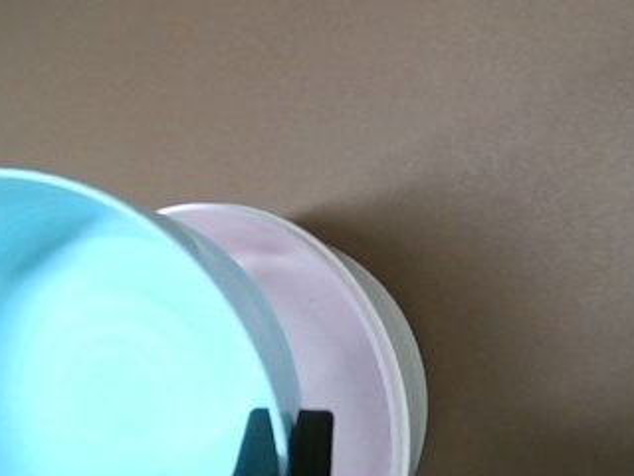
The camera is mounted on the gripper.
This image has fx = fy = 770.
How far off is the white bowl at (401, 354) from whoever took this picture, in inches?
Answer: 8.8 inches or so.
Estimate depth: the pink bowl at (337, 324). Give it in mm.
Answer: Somewhere near 236 millimetres.
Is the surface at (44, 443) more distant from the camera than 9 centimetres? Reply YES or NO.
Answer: YES
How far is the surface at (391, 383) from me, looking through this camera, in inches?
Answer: It's 8.4 inches away.
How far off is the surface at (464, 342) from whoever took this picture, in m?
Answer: 0.234 metres or so.
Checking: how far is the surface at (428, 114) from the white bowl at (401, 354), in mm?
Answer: Close to 75 millimetres.
